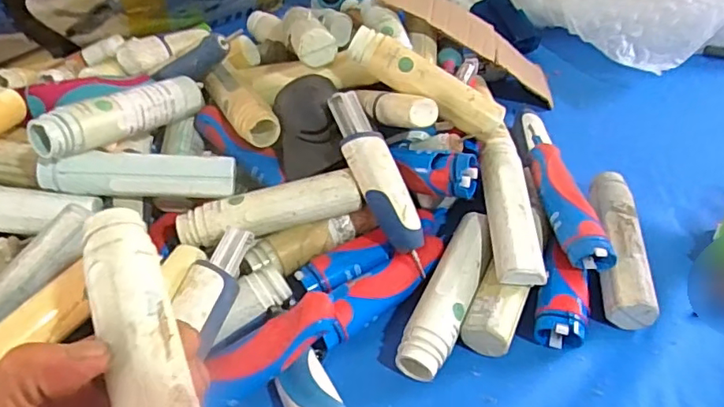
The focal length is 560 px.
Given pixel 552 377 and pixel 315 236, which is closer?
pixel 552 377

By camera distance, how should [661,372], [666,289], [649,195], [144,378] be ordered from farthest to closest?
[649,195]
[666,289]
[661,372]
[144,378]

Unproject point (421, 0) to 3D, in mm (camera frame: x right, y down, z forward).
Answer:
(60, -204, 560)

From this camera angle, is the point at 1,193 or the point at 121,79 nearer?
the point at 1,193

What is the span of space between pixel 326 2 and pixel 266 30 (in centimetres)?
9.5

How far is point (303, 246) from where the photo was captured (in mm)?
437

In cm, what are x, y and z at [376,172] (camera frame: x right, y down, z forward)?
(1.1, -2.3, 41.9)

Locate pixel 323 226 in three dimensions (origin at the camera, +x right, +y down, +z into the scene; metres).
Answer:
(-0.030, 0.019, 0.443)

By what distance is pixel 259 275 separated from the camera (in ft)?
1.329

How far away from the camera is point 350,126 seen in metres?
0.435

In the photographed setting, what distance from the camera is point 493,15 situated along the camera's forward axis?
0.670 meters

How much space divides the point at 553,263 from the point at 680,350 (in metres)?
0.102

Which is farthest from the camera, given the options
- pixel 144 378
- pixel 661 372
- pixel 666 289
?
pixel 666 289

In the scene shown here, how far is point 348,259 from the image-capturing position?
43.1 cm

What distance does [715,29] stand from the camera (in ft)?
1.984

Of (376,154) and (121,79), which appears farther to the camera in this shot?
(121,79)

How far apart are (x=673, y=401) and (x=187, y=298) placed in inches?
12.84

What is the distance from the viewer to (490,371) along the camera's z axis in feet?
1.262

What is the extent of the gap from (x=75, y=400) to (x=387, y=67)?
12.67 inches

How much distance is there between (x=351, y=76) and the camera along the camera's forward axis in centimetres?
49.9

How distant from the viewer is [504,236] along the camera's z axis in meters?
0.407

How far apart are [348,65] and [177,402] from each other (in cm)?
33.4

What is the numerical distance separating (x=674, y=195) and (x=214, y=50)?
1.413 feet
